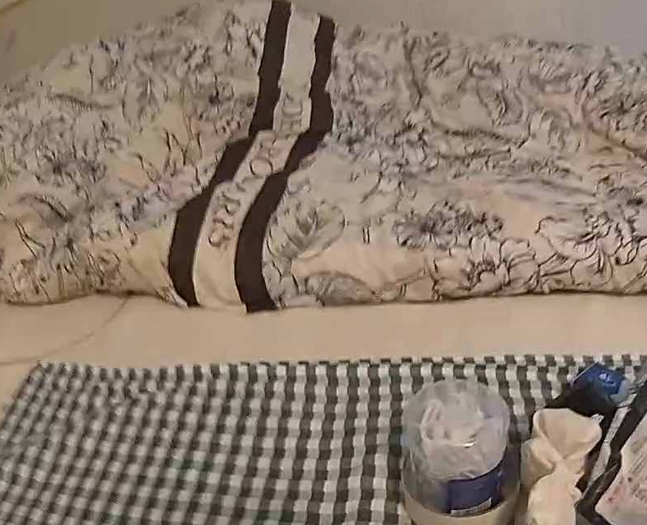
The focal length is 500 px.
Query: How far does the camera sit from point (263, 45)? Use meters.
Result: 0.804 m
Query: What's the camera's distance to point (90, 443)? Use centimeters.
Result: 39.8 cm
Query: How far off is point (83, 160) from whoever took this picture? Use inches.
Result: 28.7 in
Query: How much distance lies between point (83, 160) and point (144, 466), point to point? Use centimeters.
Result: 53.8 cm
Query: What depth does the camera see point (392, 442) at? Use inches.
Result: 14.2 in
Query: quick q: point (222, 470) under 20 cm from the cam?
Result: no
